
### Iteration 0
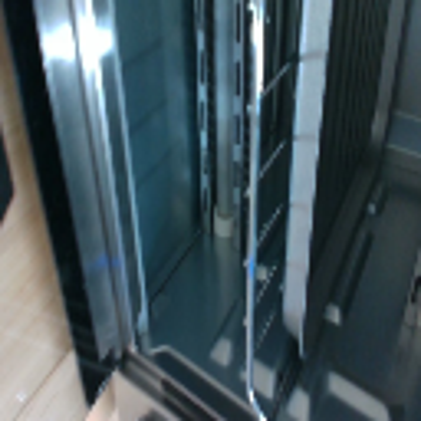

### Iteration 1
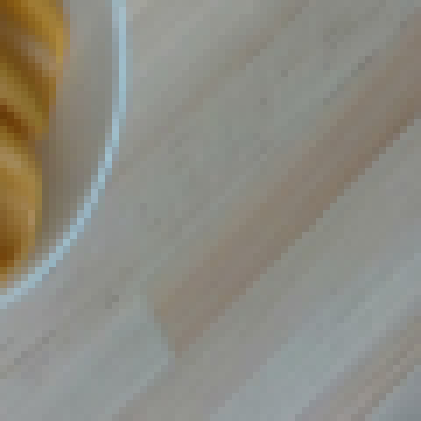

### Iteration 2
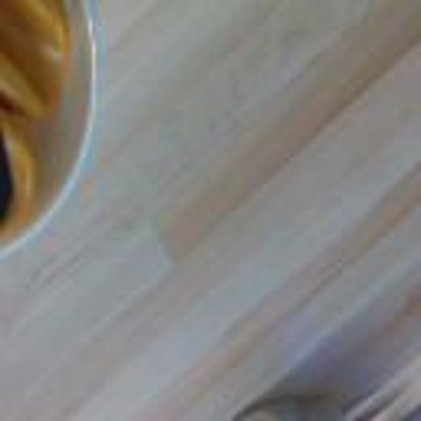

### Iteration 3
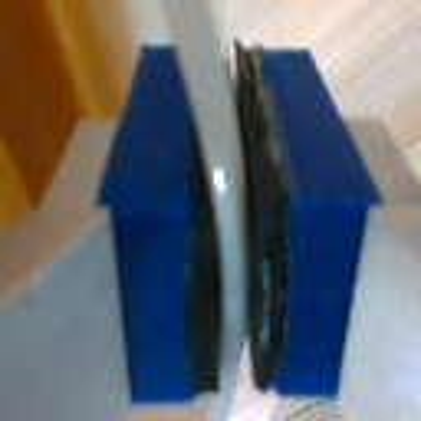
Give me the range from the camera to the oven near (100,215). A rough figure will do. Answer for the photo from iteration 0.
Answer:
Depth: 195 mm.
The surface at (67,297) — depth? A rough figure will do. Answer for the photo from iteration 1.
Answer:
It's 340 mm away.
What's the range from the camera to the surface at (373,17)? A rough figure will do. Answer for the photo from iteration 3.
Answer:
Approximately 287 mm.
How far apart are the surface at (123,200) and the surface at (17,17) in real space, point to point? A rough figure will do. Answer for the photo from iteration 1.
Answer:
The distance is about 76 mm.
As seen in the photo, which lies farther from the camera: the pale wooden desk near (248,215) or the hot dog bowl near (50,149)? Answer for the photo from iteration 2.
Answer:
The farther one is the pale wooden desk.
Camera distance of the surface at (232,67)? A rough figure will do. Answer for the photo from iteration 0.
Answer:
Roughly 237 mm from the viewpoint.
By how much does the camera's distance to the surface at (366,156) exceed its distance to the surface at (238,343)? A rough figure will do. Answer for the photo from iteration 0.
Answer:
My estimate is 98 mm.
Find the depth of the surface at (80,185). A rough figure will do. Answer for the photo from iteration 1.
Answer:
Somewhere near 274 mm.
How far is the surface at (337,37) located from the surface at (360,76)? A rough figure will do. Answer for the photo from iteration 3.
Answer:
32 mm
